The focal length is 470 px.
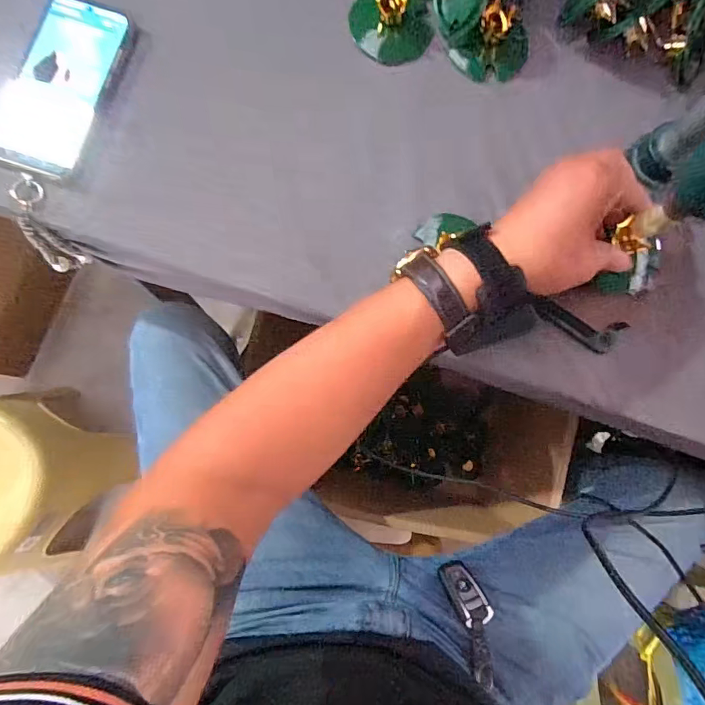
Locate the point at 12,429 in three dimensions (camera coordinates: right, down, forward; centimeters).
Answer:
(-63.1, 14.8, 91.0)

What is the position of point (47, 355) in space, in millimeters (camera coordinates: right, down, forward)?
(-764, 13, 1238)

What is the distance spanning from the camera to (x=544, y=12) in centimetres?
47.3

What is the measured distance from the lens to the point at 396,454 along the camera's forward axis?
1.024 metres

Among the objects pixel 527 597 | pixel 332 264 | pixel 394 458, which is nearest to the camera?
pixel 332 264

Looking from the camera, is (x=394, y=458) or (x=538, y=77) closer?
(x=538, y=77)

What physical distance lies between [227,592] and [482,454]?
88.8 centimetres

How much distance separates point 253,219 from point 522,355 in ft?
0.884

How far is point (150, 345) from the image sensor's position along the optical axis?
56.1 cm

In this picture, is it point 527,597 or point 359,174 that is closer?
point 359,174

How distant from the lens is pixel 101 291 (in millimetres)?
1281

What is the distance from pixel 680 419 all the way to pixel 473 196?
0.932 feet

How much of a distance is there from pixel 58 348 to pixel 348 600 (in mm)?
1119

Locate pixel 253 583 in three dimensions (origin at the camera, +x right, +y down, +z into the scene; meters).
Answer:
(-0.098, 0.233, 0.462)

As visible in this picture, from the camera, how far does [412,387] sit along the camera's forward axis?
1042mm

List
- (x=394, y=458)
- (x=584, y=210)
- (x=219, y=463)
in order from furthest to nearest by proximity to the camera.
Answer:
(x=394, y=458) > (x=584, y=210) > (x=219, y=463)

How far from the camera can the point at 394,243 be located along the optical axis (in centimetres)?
43.8

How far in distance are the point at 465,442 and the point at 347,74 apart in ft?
2.602

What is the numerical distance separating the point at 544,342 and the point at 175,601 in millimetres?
352

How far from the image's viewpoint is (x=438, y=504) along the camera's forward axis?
40.02 inches

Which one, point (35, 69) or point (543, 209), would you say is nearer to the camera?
point (543, 209)

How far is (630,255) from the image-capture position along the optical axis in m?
0.372

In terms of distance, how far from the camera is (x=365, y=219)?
0.442 metres
